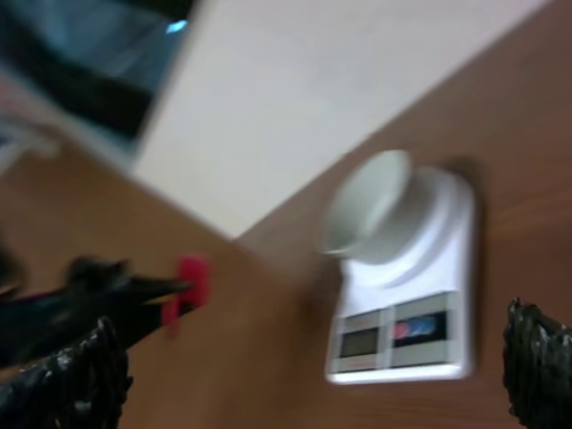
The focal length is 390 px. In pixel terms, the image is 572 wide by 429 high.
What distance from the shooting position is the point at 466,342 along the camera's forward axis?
26.7 cm

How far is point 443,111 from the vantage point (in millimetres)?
517

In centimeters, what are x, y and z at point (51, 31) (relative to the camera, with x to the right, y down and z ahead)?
(-53.1, -41.7, 89.5)

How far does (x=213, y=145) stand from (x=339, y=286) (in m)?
0.509

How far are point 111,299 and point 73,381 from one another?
27.7 cm

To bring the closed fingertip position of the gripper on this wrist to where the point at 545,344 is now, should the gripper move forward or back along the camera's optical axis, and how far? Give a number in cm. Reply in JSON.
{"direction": "back", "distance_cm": 2.2}

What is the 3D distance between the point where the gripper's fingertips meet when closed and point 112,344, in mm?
46

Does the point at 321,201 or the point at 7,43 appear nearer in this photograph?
the point at 321,201

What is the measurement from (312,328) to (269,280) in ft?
0.794

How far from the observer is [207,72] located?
0.728m

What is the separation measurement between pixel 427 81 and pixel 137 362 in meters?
0.895

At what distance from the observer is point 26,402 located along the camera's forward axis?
0.231 feet

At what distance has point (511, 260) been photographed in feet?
0.946

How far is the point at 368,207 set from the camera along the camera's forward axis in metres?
0.422

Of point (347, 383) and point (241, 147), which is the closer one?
point (347, 383)

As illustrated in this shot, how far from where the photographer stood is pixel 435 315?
0.298 metres

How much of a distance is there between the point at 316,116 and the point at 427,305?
483 millimetres

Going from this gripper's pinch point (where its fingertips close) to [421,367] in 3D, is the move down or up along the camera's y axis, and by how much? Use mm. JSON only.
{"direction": "down", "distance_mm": 82}

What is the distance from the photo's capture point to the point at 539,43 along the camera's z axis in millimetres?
416

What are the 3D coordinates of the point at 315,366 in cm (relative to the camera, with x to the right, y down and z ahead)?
(3.4, 17.1, 43.5)

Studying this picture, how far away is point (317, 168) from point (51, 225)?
67.2 centimetres

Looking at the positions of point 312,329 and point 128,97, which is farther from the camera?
point 128,97

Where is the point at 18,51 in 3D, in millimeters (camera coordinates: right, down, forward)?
(-650, -397, 963)

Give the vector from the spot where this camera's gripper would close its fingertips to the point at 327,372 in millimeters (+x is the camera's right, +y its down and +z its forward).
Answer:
(40, 134, 317)

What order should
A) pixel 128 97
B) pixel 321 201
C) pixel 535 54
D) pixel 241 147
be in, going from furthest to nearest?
pixel 128 97 > pixel 241 147 > pixel 321 201 > pixel 535 54

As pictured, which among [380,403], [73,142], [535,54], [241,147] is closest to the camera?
[380,403]

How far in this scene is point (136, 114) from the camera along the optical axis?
38.25 inches
